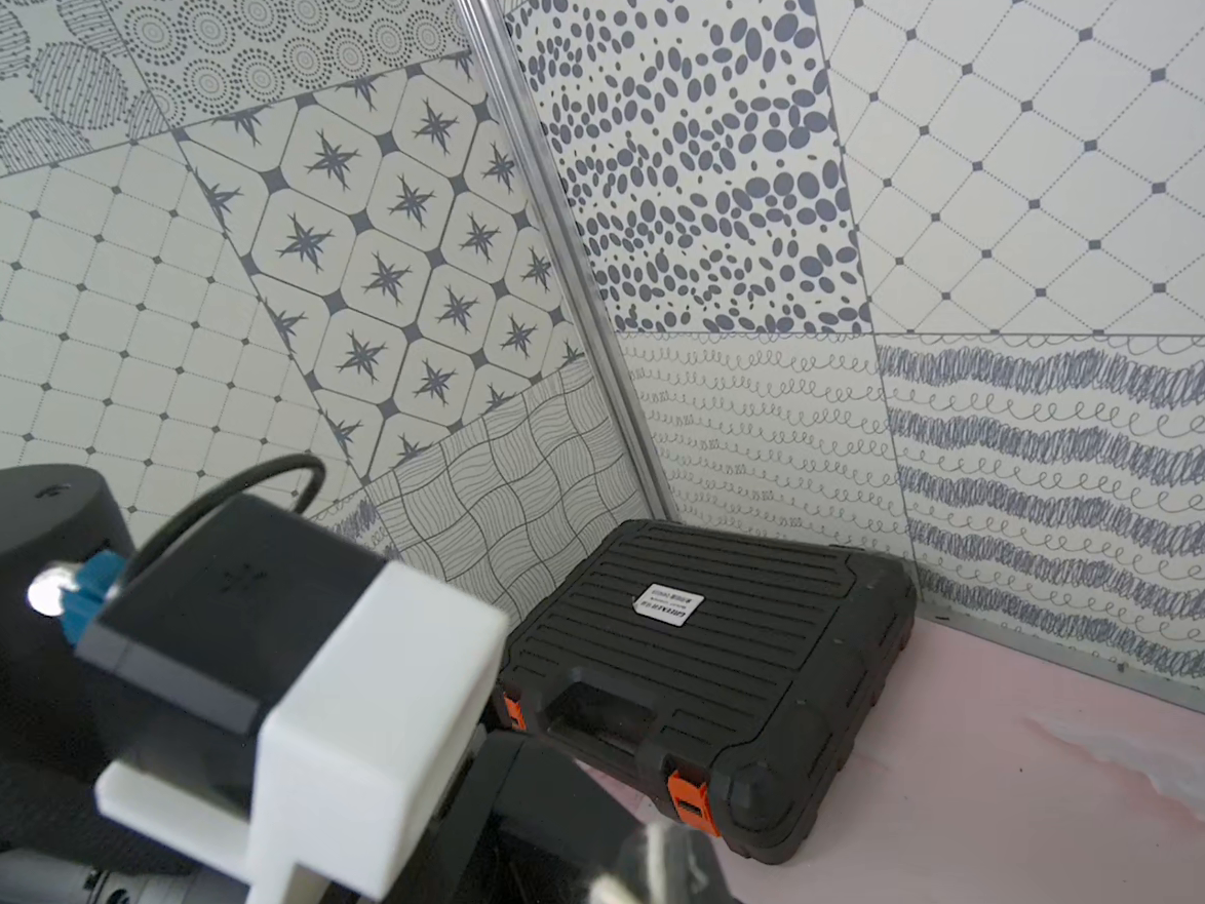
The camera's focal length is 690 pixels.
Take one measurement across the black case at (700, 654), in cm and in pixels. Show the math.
Actual size ≈ 27.2 cm
Edges: (633, 786), (761, 538)
Size in the image = √((761 − 633)² + (786 − 538)²) = 279 px
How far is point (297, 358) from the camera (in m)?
0.680
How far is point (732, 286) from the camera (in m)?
0.689
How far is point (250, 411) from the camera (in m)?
0.661
